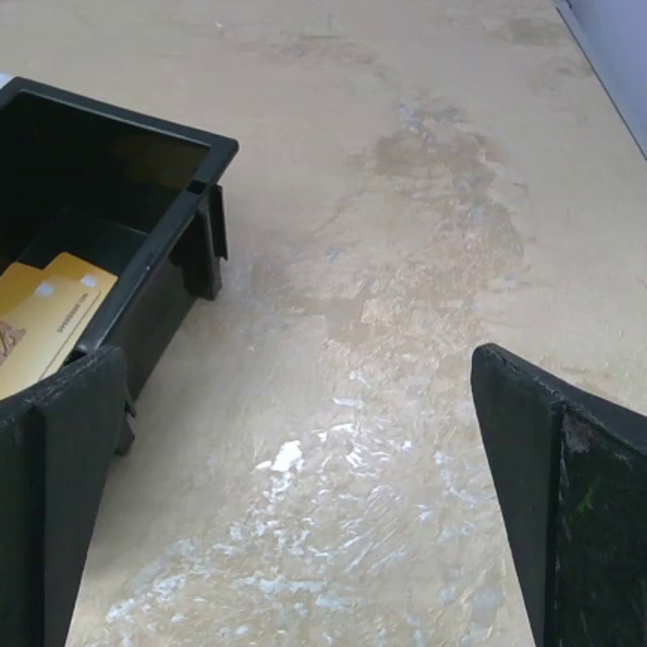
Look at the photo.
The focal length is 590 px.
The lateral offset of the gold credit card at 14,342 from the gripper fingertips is 5.4 inches left.
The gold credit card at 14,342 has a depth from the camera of 11.0 inches.
